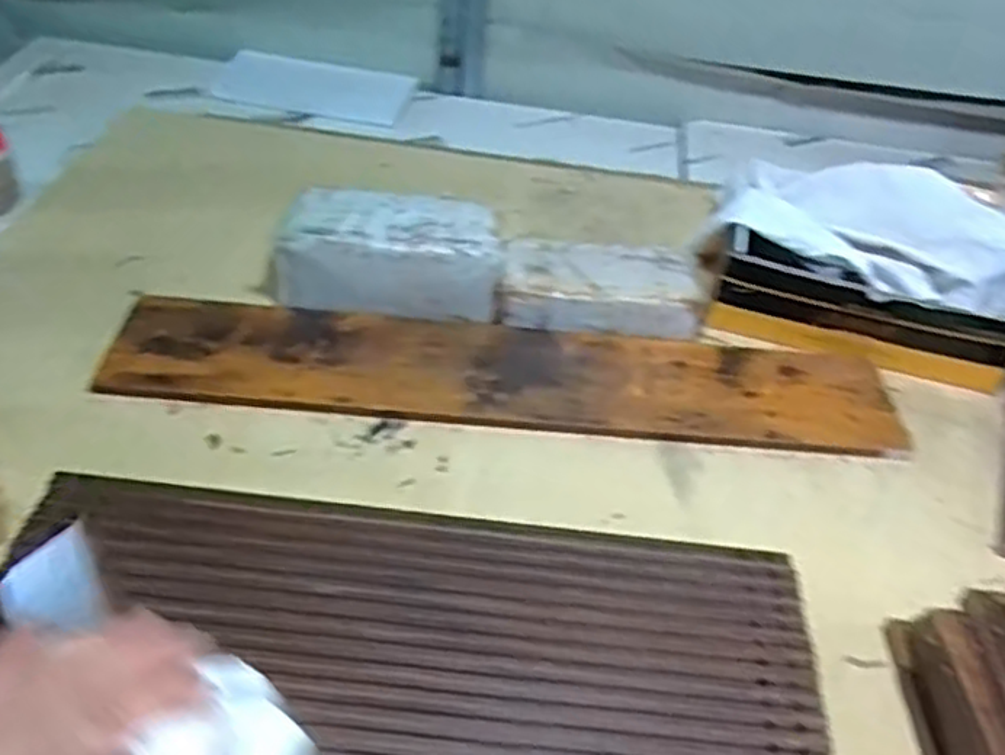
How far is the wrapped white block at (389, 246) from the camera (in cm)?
90.2
